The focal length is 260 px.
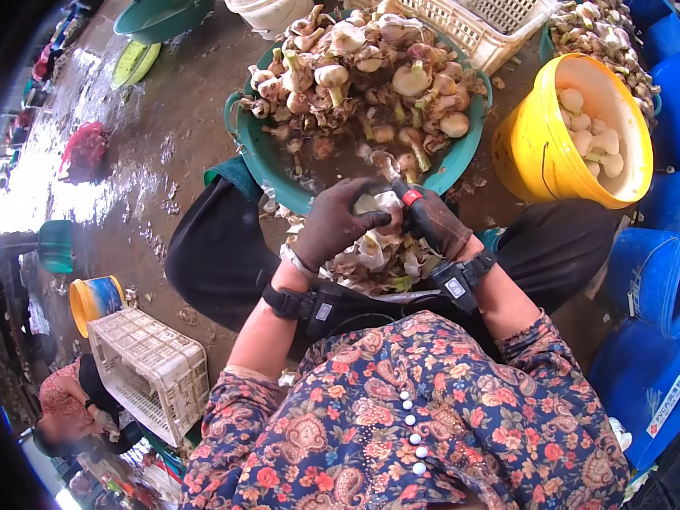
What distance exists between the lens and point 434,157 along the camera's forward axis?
1.725 ft

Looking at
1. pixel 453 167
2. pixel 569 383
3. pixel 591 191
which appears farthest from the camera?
pixel 453 167

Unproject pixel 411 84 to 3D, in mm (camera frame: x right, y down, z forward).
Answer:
(123, -322, 402)

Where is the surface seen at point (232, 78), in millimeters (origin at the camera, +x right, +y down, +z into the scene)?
(-396, -606, 704)

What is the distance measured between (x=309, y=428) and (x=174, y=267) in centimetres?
31.7

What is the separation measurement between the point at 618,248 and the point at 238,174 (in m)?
0.94

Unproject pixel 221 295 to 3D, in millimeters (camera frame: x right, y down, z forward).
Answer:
(-173, 58, 350)

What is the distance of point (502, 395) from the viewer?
14.4cm

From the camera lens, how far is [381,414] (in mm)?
176

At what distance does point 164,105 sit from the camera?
77.9cm

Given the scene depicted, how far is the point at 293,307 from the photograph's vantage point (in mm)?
312

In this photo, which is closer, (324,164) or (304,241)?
(304,241)

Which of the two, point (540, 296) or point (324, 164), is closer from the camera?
point (540, 296)

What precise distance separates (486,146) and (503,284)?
18.74 inches

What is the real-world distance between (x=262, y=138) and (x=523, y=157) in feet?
1.93

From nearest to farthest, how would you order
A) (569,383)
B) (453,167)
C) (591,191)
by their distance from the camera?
(569,383) < (591,191) < (453,167)

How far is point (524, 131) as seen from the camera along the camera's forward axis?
37.3cm

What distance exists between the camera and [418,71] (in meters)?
0.37

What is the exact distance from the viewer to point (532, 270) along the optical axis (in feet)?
1.00

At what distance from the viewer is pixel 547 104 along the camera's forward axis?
0.864ft

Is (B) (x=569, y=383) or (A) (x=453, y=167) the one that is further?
(A) (x=453, y=167)

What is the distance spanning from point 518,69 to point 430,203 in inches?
27.84

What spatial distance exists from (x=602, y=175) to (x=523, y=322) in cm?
44.0
